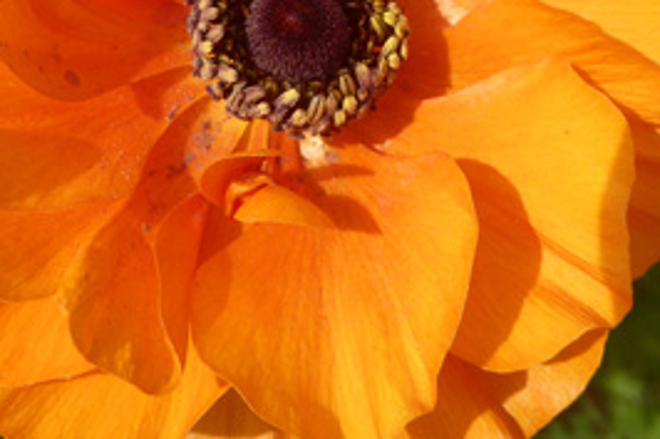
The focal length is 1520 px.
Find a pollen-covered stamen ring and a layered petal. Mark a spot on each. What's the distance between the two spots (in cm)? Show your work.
Pollen-covered stamen ring: pixel (298, 31), depth: about 16.7 cm
Layered petal: pixel (341, 303), depth: about 15.4 cm
Gap across the image: about 2.8 cm
Depth gap = 16.7 - 15.4 = 1.3 cm
Distance = sqrt(gap across the image^2 + depth gap^2) = sqrt(2.8^2 + 1.3^2) = 3.1 cm
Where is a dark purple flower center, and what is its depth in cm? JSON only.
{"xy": [298, 33], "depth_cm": 16.7}
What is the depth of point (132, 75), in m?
0.168
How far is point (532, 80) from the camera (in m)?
0.152
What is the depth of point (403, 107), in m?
0.172
